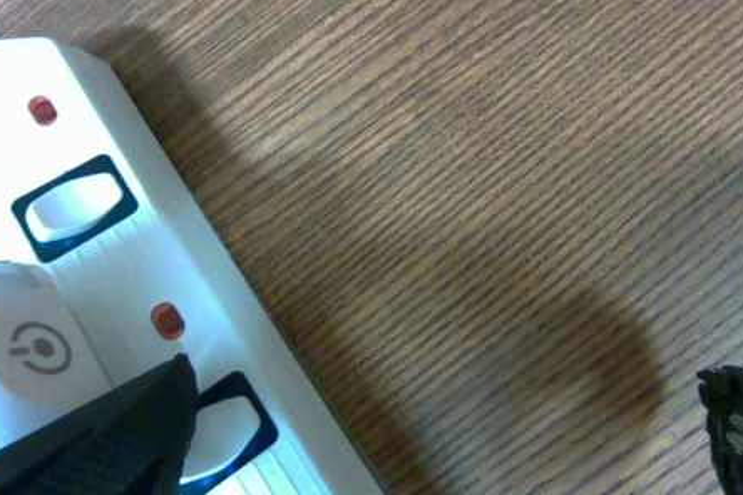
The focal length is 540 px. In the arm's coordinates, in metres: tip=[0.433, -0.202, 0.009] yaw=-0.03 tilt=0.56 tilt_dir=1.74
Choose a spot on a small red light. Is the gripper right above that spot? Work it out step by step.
Small red light: pixel (44, 112)
Going straight down, the gripper lands at: (464, 366)
Offset right in the image ≈ -0.089 m
Offset up in the image ≈ 0.053 m
Image right, in the arm's axes = (cos(yaw), sin(yaw)) = (cos(-0.03), sin(-0.03)) = (1.000, -0.030)
Image up, in the arm's axes = (-sin(yaw), cos(yaw)) = (0.030, 1.000)
Move = offset right · image right + offset up · image up = -0.089 · (1.000, -0.030) + 0.053 · (0.030, 1.000) = (-0.087, 0.056) m
New position = tip + move = (0.433, -0.202) + (-0.087, 0.056) = (0.346, -0.146) m
Distance to move = √((-0.087)² + 0.056²) = 0.103 m
Lined up (within 0.02 m)? 0.103 ≥ 0.02, so no
